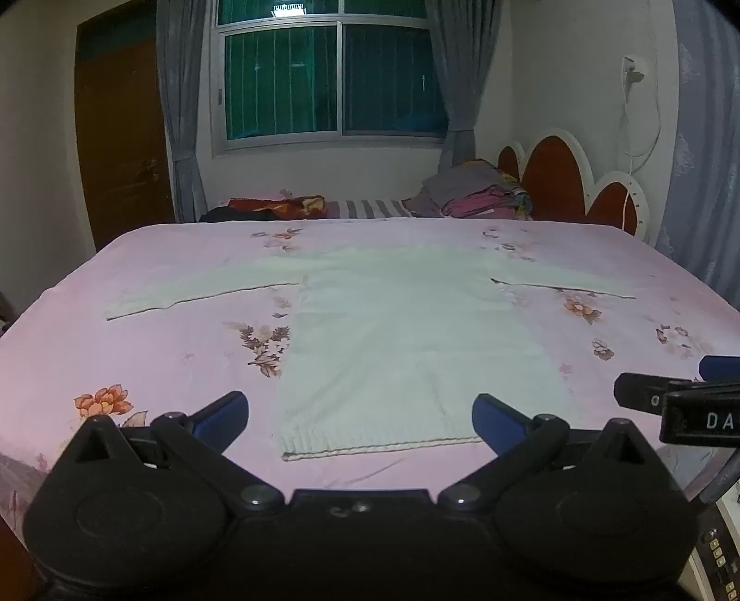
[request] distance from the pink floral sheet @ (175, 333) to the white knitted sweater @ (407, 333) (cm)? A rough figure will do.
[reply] 35 centimeters
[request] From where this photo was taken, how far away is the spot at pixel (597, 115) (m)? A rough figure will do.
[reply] 1.15 meters
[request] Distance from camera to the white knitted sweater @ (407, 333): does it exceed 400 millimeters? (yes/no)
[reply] yes
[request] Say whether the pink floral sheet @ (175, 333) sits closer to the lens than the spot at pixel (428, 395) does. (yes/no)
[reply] no
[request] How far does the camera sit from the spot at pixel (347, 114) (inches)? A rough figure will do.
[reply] 79 inches
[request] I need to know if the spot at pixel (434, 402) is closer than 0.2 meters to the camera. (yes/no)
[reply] no
